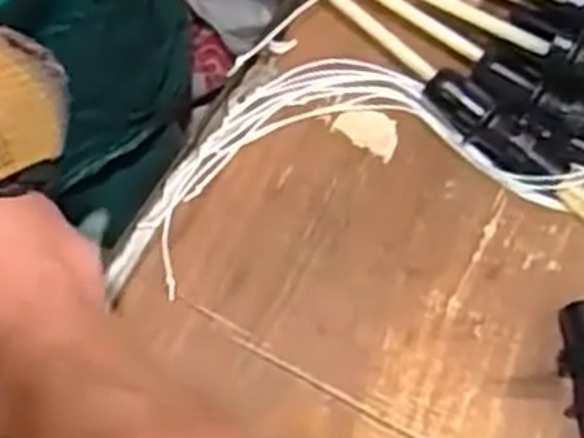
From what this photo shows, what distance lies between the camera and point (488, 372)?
0.410m

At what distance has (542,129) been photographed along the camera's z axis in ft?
1.445

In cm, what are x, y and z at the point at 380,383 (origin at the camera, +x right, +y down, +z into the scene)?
(3.4, 6.5, 40.6)

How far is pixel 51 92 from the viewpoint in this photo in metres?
0.329

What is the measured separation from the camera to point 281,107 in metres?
0.440

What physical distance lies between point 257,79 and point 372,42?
0.054m

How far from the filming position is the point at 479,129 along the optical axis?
429mm

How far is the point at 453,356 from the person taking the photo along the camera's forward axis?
16.19 inches

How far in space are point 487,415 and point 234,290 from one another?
11.1 centimetres

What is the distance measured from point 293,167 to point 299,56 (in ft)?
0.174

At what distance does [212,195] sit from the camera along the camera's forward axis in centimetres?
42.4

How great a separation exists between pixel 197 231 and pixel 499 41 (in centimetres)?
15.2

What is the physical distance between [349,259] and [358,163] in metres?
0.043

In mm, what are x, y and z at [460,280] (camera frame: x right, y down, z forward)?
(69, 25, 422)

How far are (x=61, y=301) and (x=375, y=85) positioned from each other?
0.200 m

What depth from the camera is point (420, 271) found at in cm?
42.2

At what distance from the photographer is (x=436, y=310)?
41.8 cm

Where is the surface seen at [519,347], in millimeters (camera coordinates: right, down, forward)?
(90, 51, 414)
